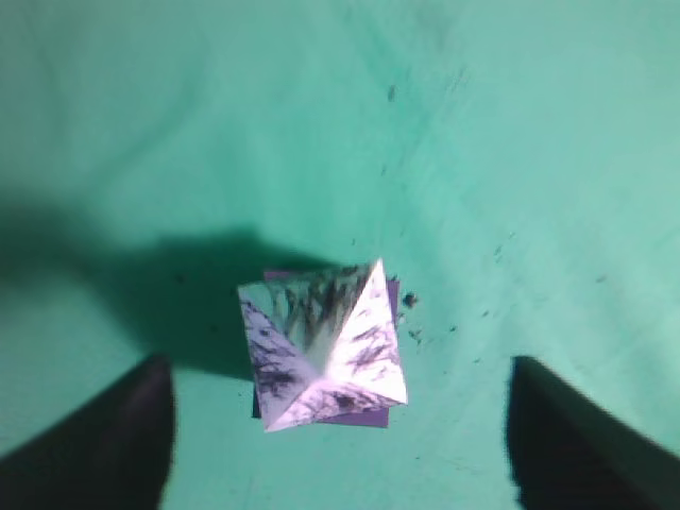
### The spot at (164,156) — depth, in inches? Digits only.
10.5

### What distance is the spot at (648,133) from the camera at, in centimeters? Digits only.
26.9

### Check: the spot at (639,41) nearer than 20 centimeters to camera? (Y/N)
N

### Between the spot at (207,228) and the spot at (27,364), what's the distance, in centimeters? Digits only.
11.5

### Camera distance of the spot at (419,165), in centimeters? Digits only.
26.8

